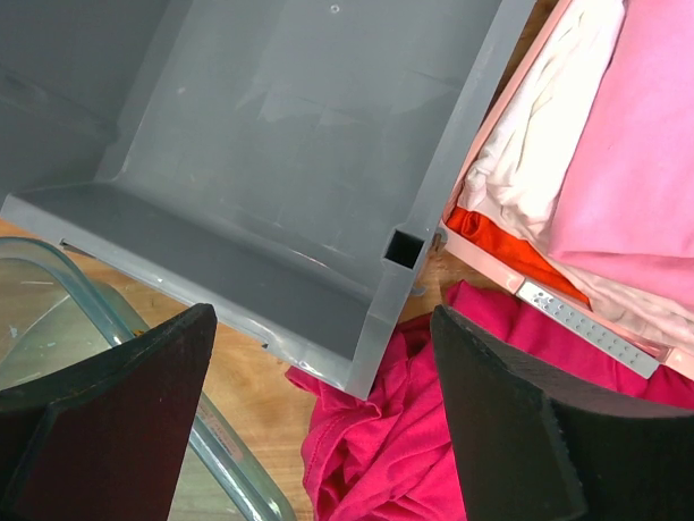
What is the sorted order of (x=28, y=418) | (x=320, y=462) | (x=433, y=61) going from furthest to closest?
(x=433, y=61) → (x=320, y=462) → (x=28, y=418)

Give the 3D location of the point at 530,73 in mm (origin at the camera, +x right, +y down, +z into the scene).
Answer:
(107, -109, 256)

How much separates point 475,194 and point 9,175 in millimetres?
314

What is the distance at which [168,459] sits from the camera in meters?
0.111

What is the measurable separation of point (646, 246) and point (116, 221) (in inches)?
13.67

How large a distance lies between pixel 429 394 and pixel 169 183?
269mm

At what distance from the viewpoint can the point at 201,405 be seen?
0.959 ft

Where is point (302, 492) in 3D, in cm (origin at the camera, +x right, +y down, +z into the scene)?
(-3.5, 18.2, 34.4)

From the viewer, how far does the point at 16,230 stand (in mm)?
398

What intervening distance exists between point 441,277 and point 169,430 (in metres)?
0.256

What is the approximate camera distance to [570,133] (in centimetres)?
26.8

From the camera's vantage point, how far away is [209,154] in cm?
36.7

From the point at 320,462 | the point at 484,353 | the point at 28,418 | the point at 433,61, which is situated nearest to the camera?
the point at 28,418

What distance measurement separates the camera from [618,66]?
0.262 metres

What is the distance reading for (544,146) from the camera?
10.47 inches

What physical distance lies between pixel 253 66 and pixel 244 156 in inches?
3.00

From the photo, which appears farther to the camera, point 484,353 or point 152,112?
point 152,112

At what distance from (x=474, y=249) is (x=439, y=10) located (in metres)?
0.209

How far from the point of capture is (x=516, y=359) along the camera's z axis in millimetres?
97

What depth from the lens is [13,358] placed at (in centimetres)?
39.1

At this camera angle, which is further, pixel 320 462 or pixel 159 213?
pixel 159 213

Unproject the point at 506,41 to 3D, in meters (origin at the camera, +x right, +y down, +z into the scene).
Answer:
(0.066, -0.091, 0.182)

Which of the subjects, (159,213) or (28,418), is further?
(159,213)
